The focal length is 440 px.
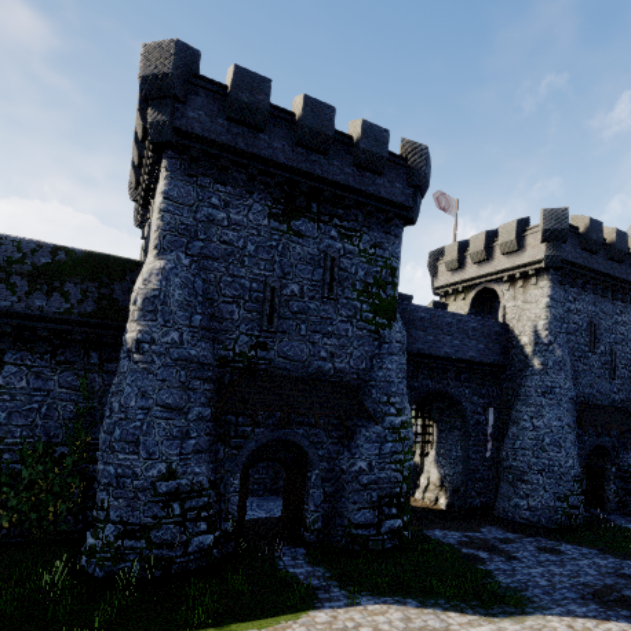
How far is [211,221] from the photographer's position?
16.5 meters

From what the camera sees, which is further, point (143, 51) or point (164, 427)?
point (143, 51)

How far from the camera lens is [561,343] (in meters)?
23.1

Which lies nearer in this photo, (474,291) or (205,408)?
(205,408)

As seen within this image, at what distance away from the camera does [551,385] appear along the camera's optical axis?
73.5 ft

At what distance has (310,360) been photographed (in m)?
17.3

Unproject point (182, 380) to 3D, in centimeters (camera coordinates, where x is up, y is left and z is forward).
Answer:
(-219, 424, 1475)

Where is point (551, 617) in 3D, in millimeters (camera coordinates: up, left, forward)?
(-8277, -6455, 10662)

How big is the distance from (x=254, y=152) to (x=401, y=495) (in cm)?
1446

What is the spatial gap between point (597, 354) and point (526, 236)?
8310 millimetres

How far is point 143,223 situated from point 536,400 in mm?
22372

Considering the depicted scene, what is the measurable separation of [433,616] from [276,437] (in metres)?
7.99

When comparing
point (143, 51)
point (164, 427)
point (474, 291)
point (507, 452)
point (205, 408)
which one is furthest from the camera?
point (474, 291)

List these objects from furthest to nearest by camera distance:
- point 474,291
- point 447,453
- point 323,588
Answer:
point 474,291 → point 447,453 → point 323,588

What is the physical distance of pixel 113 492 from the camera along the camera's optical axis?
1371 cm

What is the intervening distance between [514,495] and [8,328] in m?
23.8

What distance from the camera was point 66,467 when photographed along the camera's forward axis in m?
16.4

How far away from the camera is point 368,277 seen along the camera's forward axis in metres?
18.9

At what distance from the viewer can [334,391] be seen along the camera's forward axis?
17085mm

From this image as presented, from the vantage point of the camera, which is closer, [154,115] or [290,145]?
[154,115]

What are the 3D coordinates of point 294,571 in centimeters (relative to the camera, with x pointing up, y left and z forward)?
(-844, 69, 1392)

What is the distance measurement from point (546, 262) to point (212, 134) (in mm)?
18059

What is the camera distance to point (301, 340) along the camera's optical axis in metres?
17.3
